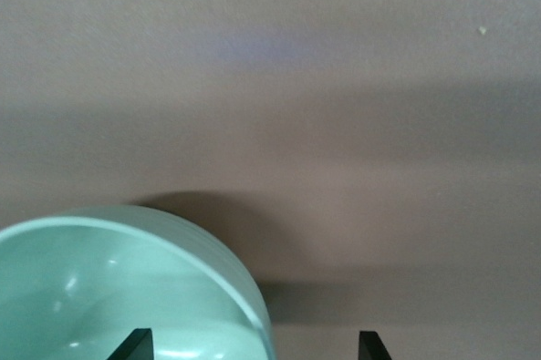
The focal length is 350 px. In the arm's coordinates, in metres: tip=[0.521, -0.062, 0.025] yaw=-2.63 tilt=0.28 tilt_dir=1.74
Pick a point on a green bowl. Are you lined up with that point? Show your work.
Green bowl: pixel (78, 277)
Going straight down, the gripper lands at: (267, 299)
Offset right in the image ~ -0.095 m
Offset up in the image ~ 0.019 m
Image right, in the arm's axes = (cos(yaw), sin(yaw)) = (cos(-2.63), sin(-2.63)) = (-0.872, -0.490)
Image up, in the arm's axes = (-sin(yaw), cos(yaw)) = (0.490, -0.872)
Move = offset right * image right + offset up * image up = -0.095 * (-0.872, -0.490) + 0.019 * (0.490, -0.872) = (0.092, 0.030) m
New position = tip + move = (0.521, -0.062) + (0.092, 0.030) = (0.613, -0.032) m
Length of the move = sqrt(0.092**2 + 0.030**2) = 0.097 m
Lined up (within 0.02 m)? 0.097 >= 0.02, so no
